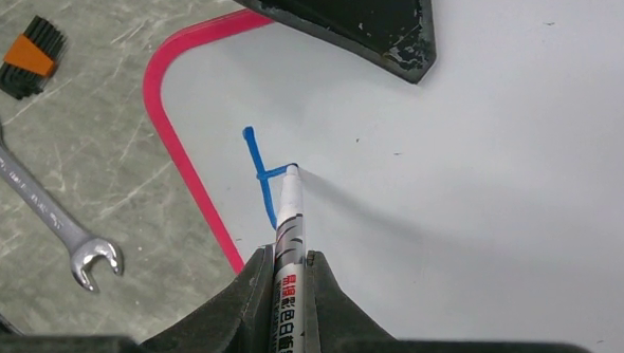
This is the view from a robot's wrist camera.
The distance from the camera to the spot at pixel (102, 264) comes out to three hundred eighty-two millimetres.
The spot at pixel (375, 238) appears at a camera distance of two hundred twelve millimetres.
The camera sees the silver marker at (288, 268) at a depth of one hundred twenty-five millimetres.
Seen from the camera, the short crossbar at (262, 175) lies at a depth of one hundred eighty-seven millimetres.
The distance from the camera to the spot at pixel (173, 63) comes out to one hundred fifty-eight millimetres.
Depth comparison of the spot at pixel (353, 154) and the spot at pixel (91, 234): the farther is the spot at pixel (91, 234).
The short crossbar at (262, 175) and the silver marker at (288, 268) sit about sixty-nine millimetres from each other.
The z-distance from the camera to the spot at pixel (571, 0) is one hundred fifty-six millimetres.
